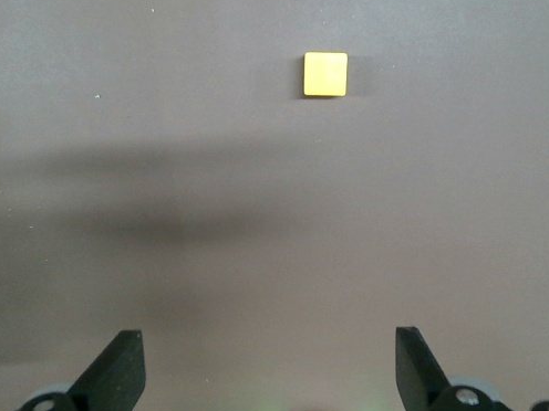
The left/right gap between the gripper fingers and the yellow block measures 47 millimetres to the right.
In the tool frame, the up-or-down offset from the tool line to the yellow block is 152 millimetres up.
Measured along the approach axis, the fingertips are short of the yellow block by 368 millimetres.
